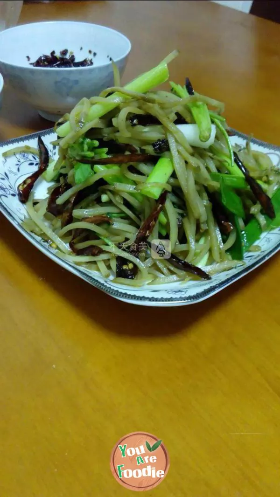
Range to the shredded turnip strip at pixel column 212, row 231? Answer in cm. 50 cm or so.
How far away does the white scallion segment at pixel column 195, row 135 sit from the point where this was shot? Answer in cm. I'd say 48 cm.
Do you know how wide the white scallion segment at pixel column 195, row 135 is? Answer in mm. 17 mm wide.
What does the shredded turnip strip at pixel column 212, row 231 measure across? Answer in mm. Roughly 6 mm.
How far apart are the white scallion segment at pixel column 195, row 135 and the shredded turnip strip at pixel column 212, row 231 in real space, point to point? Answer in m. Looks like 0.09 m.
